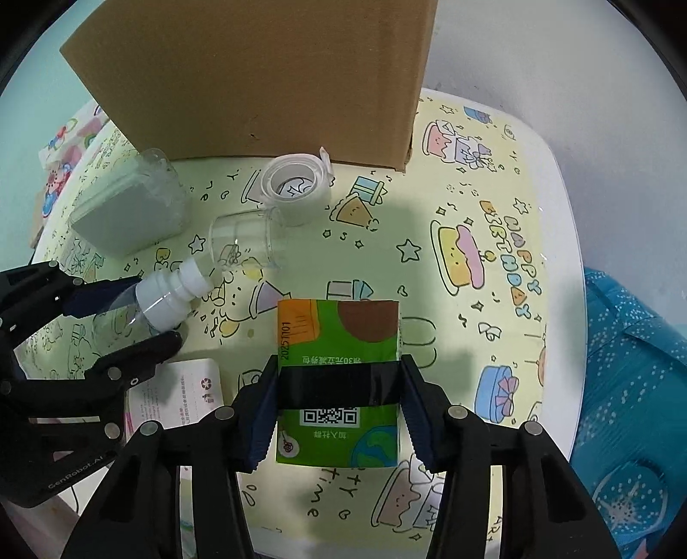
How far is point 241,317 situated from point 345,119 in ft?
0.441

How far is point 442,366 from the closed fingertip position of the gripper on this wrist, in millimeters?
54

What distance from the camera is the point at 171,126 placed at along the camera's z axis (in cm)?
14.7

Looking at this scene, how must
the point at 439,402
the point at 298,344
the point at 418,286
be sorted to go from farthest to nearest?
the point at 418,286 > the point at 298,344 > the point at 439,402

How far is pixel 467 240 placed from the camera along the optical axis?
0.498ft

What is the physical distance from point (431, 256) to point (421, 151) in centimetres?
8.8

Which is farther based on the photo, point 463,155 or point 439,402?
point 463,155

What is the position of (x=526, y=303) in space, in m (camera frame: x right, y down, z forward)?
(0.118, 0.008, 0.136)

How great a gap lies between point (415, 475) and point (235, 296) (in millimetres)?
146

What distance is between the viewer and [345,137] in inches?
5.97

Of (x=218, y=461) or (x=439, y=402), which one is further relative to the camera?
(x=439, y=402)

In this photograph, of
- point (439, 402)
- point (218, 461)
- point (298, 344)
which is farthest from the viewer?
point (298, 344)

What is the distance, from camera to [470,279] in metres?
0.144

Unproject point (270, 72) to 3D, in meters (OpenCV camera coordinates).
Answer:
(-0.038, -0.120, 0.105)

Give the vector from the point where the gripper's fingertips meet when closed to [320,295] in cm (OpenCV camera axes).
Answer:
(-1.2, -3.4, 1.8)

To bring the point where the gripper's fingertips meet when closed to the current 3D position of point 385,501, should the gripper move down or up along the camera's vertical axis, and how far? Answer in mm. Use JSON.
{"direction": "down", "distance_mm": 79}

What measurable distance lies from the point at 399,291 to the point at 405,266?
0.016m

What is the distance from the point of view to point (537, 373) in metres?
0.122

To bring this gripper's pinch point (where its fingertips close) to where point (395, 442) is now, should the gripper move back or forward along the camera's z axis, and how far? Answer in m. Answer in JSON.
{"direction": "back", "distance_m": 0.035}

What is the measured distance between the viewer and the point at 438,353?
0.133 m

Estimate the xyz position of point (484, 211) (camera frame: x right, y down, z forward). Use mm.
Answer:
(100, -55, 157)

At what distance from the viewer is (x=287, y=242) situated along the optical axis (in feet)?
0.517

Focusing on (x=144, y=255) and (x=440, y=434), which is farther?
(x=144, y=255)

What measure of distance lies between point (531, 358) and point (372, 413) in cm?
10.7

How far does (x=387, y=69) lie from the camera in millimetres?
96

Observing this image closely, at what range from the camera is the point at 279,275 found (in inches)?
5.98

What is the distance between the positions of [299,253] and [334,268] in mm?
23
